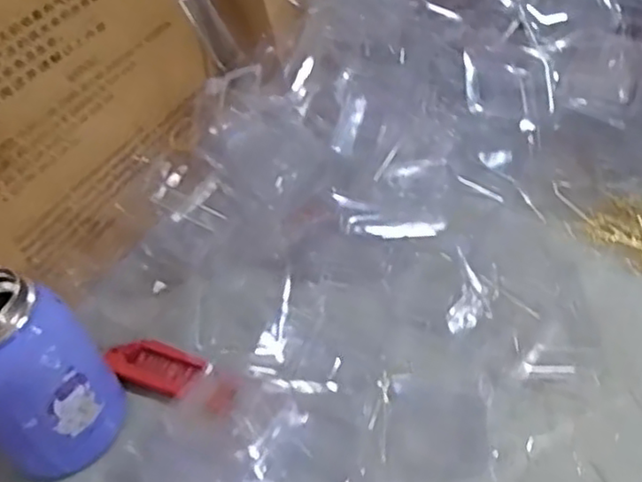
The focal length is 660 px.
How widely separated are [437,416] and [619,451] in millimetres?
119

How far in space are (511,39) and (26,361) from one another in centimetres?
50.2

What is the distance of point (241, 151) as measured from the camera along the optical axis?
23.76 inches

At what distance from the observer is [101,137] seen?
58.0 centimetres

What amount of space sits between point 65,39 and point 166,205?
174 mm

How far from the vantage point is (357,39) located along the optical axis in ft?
1.976

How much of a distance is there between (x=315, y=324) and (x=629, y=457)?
0.776 ft

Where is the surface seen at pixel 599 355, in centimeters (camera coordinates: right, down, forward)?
(19.9, 8.1, 46.1)

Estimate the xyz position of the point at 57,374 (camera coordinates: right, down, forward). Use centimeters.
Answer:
(-15.3, 7.5, 44.2)

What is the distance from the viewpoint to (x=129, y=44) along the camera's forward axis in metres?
0.574

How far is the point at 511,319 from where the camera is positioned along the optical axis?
0.495 m

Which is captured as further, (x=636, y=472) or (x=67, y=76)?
(x=67, y=76)

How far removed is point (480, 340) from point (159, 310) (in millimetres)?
255

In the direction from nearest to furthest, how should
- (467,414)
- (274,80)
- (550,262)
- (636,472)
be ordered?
(636,472) → (467,414) → (550,262) → (274,80)

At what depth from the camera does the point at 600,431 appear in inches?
16.89

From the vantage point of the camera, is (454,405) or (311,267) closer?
(454,405)

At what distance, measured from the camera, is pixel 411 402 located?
47.2 centimetres

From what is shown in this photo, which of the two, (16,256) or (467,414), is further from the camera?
(16,256)

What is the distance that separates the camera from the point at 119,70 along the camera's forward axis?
0.574 metres

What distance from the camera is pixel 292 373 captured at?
493 millimetres

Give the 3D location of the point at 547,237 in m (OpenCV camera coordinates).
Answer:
(0.190, -0.002, 0.533)

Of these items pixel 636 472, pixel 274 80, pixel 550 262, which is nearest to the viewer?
pixel 636 472

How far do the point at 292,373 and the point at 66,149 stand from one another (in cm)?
25.5
